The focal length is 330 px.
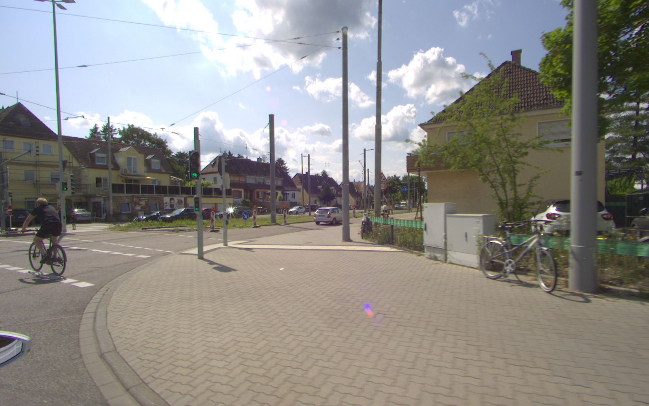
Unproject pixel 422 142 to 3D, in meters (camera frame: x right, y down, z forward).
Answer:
(2.75, -1.83, 9.41)

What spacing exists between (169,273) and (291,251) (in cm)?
402

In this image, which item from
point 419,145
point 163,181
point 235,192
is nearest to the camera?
point 419,145

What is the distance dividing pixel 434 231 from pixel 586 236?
11.7 feet

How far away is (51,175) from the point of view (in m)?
37.2

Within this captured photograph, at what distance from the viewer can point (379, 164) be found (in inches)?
696

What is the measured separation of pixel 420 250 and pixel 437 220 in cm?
169

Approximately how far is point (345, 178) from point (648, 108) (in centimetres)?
887

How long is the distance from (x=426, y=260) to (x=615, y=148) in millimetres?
44478

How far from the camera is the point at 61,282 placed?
22.9ft

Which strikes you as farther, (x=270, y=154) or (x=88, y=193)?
(x=88, y=193)

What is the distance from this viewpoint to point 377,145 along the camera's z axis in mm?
17672

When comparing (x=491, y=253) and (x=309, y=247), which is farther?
(x=309, y=247)

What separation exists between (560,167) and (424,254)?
44.4ft

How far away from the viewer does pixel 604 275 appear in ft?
16.6

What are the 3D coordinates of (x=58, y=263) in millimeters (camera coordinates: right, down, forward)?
(-6051, 1179, 7555)

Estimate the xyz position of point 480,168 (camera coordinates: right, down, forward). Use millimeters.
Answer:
(4144, -1038, 8841)

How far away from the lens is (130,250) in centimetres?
1223

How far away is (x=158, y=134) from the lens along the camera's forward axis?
6393 centimetres

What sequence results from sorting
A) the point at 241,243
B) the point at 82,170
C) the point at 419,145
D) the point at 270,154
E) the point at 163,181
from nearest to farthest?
the point at 419,145, the point at 241,243, the point at 270,154, the point at 82,170, the point at 163,181

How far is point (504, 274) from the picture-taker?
5862mm

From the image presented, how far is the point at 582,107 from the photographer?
16.5ft

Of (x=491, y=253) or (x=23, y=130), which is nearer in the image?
(x=491, y=253)
